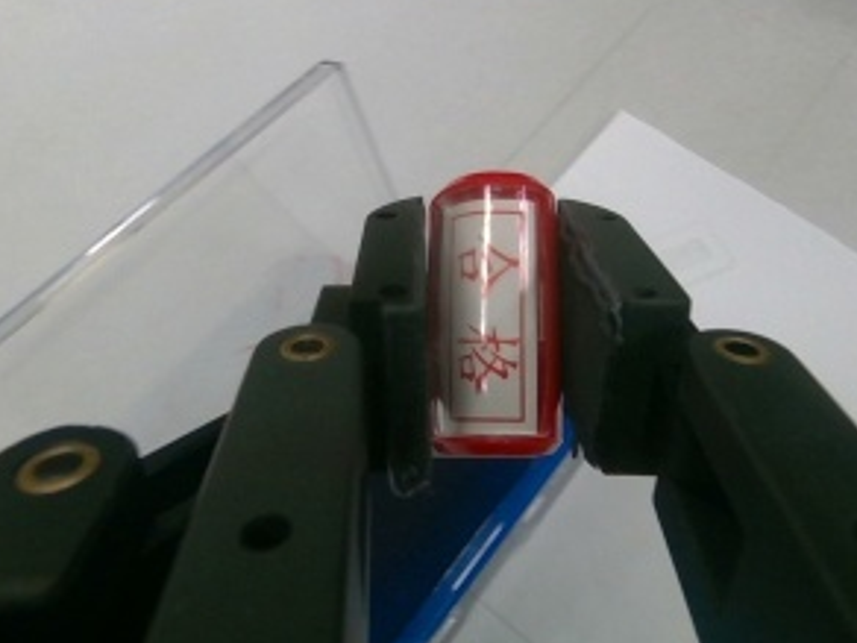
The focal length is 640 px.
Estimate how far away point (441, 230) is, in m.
0.11
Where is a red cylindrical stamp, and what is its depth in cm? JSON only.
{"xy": [491, 212], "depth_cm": 10.5}
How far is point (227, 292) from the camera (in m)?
0.25
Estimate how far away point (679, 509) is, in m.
0.08
